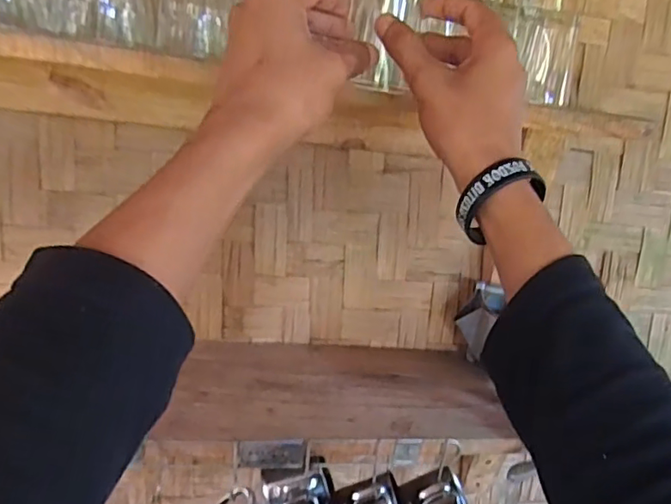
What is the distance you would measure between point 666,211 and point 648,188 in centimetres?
4.2

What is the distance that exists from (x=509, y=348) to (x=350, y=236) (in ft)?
1.281

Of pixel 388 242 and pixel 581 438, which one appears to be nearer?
pixel 581 438

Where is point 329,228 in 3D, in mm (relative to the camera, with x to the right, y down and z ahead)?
(-3, -23, 676)

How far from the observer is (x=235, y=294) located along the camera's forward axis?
26.55 inches

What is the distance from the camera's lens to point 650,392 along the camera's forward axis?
239 millimetres

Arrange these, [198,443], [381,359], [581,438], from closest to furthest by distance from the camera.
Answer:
[581,438] < [198,443] < [381,359]

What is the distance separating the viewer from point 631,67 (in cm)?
70.1

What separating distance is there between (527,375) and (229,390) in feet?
1.171

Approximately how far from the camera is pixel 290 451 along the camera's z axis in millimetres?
495

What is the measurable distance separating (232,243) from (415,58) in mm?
368

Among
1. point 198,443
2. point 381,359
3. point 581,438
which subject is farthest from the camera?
point 381,359

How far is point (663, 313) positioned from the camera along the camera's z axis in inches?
28.51

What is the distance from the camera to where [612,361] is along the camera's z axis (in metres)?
0.250

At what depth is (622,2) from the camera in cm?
69.8

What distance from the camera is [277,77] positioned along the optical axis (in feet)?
1.033

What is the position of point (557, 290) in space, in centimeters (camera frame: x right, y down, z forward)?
(11.7, 2.1, 27.8)

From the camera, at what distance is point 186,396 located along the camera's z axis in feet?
1.786

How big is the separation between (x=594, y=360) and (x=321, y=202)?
1.488 ft

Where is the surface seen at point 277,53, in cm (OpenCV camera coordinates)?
(-2.8, -10.1, 32.0)

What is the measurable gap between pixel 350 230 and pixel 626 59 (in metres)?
0.407

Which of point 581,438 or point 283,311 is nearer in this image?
point 581,438

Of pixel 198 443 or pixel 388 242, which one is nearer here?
pixel 198 443
